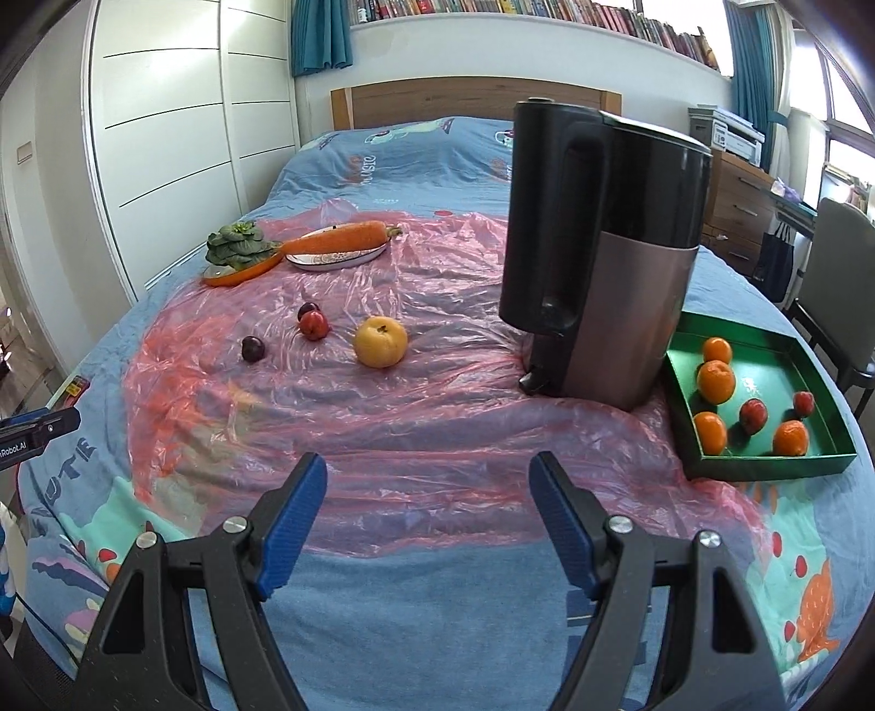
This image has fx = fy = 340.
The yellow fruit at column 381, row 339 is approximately 2.0 inches in width.
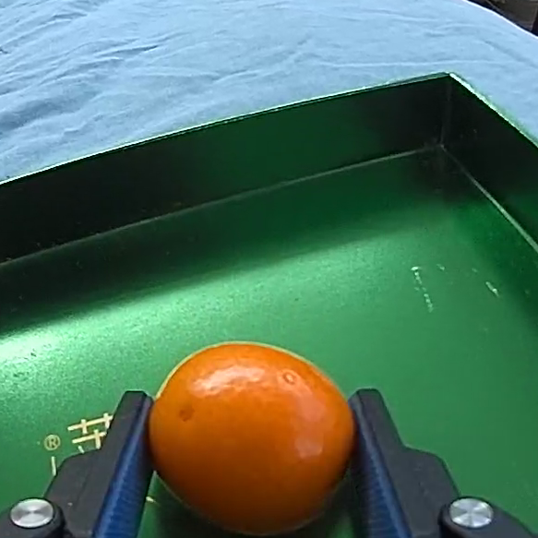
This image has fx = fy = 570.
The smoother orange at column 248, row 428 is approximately 1.5 inches in width.
